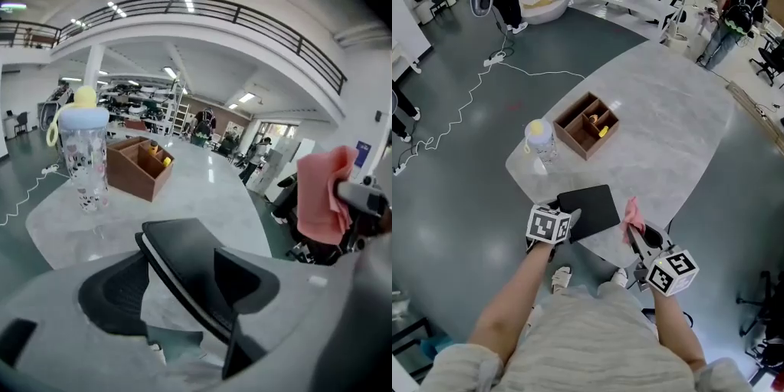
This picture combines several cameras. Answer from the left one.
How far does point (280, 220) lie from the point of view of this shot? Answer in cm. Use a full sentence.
Point (280, 220) has a depth from the camera of 212.9 cm.
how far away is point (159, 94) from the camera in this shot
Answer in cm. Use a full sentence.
The distance from the camera to point (159, 94) is 163.0 cm.
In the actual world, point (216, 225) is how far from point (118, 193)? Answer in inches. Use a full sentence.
Measured point to point, point (216, 225) and point (118, 193) are 11.4 in apart.
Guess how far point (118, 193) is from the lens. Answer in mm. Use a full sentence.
Point (118, 193) has a depth from the camera of 276 mm.
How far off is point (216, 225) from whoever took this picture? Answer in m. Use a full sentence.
Seen from the camera, point (216, 225) lies at a depth of 0.325 m.
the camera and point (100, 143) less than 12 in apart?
yes
